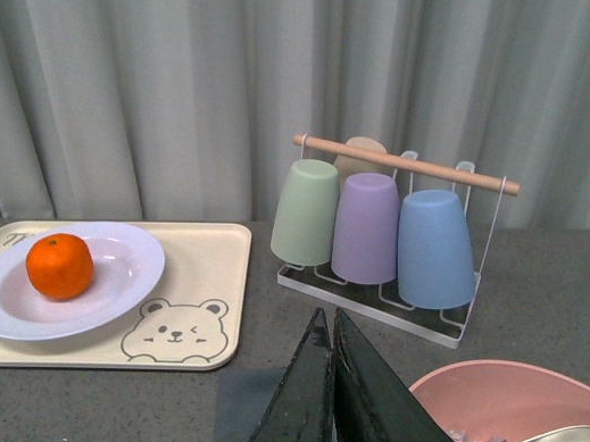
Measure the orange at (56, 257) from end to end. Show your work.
Physical span ~ 7.9 cm
Edges: (49, 235), (70, 298)
Span in the image = sqrt((70 - 49)**2 + (298 - 235)**2) = 66 px
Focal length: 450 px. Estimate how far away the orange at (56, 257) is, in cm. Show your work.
Depth = focal length * physical span / span in the image = 450 * 7.9 / 66 = 53.9 cm
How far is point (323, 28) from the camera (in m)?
0.594
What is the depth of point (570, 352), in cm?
49.0
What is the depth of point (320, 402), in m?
0.072
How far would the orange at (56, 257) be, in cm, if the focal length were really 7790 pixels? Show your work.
Depth = focal length * physical span / span in the image = 7790 * 7.9 / 66 = 932.4 cm
